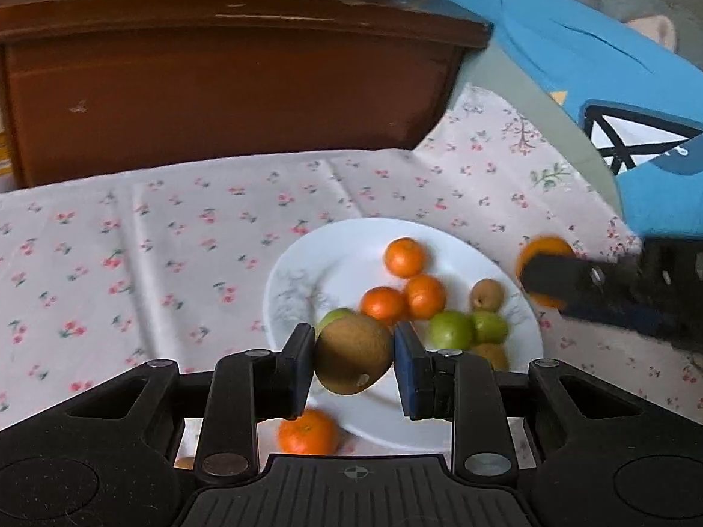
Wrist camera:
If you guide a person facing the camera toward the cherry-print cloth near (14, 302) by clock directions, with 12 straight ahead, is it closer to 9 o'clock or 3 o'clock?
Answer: 3 o'clock
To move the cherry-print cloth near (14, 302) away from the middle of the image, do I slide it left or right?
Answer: left
